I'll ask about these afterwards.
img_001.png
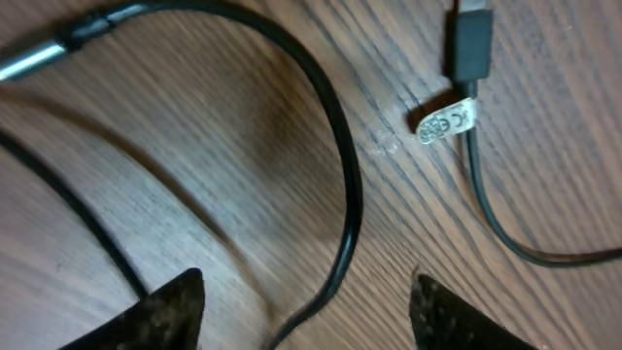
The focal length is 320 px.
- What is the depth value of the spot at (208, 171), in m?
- 0.121 m
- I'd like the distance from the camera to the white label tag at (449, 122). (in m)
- 0.111 m
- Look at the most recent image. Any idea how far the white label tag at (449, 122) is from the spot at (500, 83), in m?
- 0.025 m
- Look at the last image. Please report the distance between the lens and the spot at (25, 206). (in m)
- 0.122 m
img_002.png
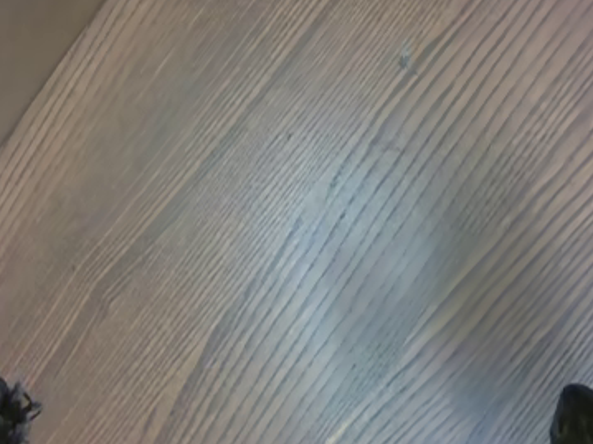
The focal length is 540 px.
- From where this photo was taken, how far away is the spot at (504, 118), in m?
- 0.391 m
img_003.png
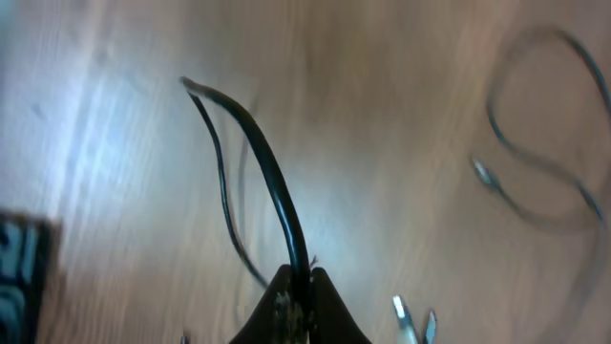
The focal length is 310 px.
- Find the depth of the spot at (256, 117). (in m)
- 0.290 m
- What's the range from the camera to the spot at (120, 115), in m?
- 0.286 m
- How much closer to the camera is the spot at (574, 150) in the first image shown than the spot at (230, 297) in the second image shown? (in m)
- 0.297 m
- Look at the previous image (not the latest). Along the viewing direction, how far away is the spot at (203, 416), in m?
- 0.422 m
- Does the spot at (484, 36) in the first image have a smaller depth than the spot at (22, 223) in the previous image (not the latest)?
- yes
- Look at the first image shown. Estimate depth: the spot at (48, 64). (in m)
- 0.103 m
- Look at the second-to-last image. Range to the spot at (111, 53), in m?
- 0.459 m
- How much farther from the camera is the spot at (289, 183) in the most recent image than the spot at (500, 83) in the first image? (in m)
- 0.188 m
